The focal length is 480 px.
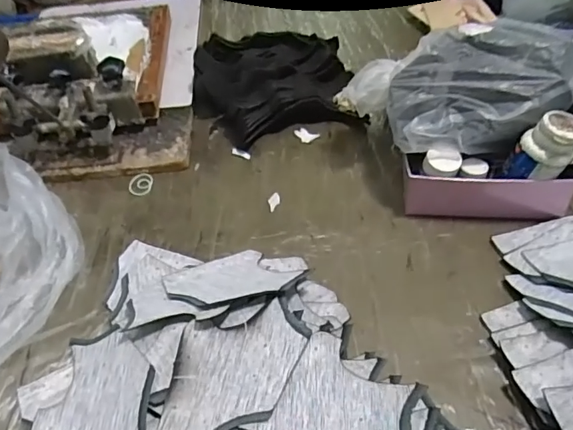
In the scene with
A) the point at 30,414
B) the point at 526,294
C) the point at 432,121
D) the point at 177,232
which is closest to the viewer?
the point at 30,414

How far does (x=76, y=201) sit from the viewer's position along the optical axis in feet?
2.01

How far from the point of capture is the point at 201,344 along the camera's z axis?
1.352 feet

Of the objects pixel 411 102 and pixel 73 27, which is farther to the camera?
pixel 73 27

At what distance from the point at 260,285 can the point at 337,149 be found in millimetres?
279

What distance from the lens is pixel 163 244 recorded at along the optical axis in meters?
0.55

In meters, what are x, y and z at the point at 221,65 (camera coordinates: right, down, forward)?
(-0.097, -0.223, 0.708)

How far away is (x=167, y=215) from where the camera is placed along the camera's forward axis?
0.59 meters

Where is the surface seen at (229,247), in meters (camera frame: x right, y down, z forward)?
(-0.065, 0.037, 0.538)

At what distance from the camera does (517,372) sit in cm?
39.7

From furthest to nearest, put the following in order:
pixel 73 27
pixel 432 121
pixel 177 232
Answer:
pixel 73 27, pixel 177 232, pixel 432 121

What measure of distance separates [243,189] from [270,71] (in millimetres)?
215

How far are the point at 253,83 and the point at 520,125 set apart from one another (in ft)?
1.24

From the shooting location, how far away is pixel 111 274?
51.3 cm

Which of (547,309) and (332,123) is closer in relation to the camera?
(547,309)

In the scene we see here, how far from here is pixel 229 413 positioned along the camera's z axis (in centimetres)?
37.0

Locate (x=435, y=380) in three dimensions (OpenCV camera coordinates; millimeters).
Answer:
(127, 142, 418)

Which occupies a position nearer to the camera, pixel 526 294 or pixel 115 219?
pixel 526 294

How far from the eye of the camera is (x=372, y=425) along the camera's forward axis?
36.3 cm

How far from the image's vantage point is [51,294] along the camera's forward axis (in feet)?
1.57

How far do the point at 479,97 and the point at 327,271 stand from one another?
235mm

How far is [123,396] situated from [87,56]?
462mm

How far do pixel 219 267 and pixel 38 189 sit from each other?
0.25 m
